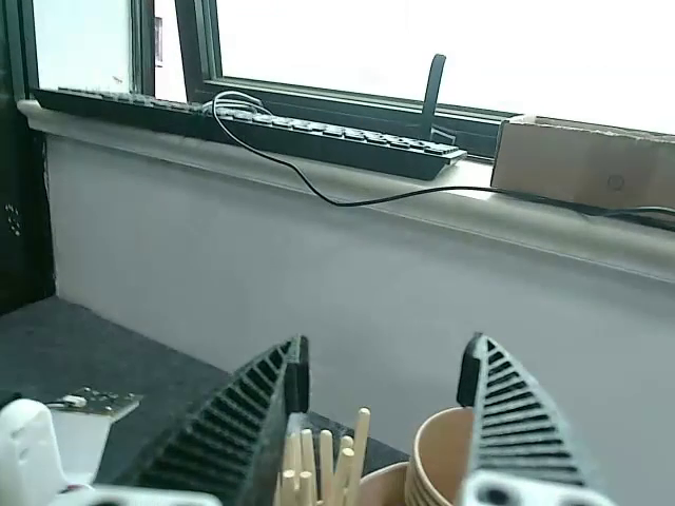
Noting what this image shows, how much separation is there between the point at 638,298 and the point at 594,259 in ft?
0.138

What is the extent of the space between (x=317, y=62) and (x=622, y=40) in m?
0.387

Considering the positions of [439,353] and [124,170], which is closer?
[439,353]

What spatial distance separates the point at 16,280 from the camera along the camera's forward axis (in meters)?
0.702

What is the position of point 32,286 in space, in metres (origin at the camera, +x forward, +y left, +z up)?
(0.723, 0.485, -0.050)

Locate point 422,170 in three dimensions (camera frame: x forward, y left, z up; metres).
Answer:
(0.415, -0.061, 0.073)

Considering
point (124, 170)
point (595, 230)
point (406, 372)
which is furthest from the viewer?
point (124, 170)

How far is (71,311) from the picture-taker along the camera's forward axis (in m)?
0.722

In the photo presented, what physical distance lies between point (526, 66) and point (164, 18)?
1.757 ft

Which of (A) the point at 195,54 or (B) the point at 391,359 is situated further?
(A) the point at 195,54

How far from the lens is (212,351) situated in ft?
1.979

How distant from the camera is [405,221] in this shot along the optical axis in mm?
432

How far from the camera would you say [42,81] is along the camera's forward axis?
670mm

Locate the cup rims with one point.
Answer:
[437, 459]

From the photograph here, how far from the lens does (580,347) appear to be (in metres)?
0.375

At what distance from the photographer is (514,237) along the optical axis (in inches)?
14.75

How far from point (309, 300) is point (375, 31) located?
37.8cm

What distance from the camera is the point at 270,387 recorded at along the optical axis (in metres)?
0.105
